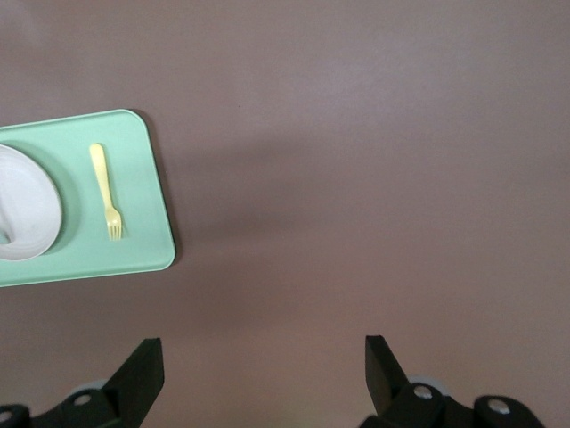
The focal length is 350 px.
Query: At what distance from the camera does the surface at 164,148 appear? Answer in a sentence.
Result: The estimated depth of the surface at 164,148 from the camera is 53.6 cm.
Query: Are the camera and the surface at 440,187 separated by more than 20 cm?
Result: yep
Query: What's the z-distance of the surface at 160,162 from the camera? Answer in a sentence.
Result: Looking through the camera, the surface at 160,162 is about 54.3 cm away.
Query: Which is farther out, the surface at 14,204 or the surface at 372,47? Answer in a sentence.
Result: Comparing how far the surface at 14,204 and the surface at 372,47 are from the camera, the farther is the surface at 14,204.
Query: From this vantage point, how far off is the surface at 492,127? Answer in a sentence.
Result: Measured from the camera, the surface at 492,127 is 49.9 cm away.
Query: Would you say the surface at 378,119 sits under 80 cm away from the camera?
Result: yep
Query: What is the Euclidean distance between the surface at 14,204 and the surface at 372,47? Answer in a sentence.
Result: A straight line from the surface at 14,204 to the surface at 372,47 would be 62.0 cm long.
